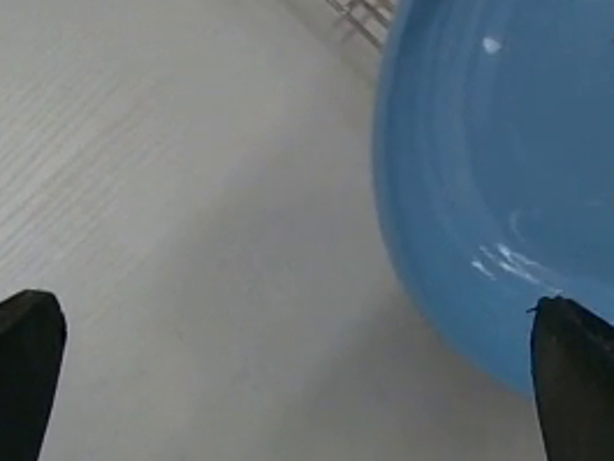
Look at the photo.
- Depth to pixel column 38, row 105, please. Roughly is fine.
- 43 cm
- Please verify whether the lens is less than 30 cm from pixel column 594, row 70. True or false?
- True
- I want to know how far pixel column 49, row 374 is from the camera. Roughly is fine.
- 15 cm
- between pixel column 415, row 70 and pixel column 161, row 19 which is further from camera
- Pixel column 161, row 19
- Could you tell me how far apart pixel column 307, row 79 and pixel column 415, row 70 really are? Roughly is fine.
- 26 cm
